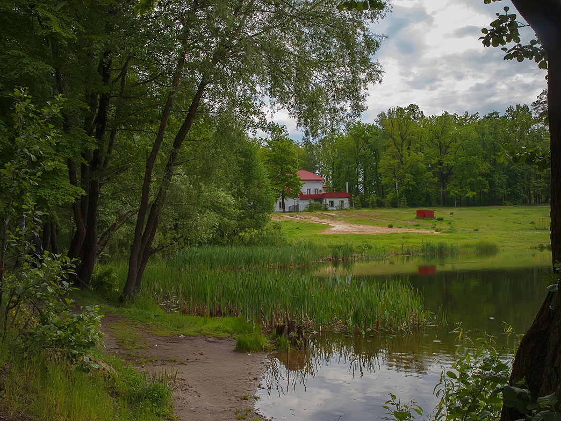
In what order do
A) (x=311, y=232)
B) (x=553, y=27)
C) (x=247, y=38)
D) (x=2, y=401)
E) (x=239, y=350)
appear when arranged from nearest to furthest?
(x=553, y=27) → (x=2, y=401) → (x=239, y=350) → (x=247, y=38) → (x=311, y=232)

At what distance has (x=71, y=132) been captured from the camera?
30.2ft

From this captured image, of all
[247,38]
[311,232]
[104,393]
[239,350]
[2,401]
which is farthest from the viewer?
[311,232]

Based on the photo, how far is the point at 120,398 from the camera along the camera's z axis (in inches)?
185

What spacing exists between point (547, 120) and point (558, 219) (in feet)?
3.22

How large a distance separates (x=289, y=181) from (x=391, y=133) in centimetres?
1955

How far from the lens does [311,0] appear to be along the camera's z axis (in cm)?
1088

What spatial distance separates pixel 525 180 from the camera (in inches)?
2455

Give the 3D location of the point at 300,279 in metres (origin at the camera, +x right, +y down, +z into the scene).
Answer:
(0.48, 1.69, 12.07)

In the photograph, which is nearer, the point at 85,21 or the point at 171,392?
the point at 171,392

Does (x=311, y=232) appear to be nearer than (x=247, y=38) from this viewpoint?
No

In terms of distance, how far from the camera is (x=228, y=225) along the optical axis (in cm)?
2860

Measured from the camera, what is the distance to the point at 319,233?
1598 inches

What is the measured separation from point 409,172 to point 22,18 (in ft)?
194

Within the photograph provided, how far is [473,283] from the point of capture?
18.0m

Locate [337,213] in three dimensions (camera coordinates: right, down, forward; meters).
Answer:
(6.17, 0.29, 53.31)

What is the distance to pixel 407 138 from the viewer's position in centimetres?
6378

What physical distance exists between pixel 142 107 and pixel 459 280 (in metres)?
13.1

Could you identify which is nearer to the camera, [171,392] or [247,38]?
[171,392]

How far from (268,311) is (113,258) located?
1078cm

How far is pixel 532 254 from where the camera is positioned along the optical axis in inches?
1173

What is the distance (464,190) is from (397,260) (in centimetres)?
3835

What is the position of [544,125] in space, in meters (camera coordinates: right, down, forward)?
(2.49, -0.80, 4.57)
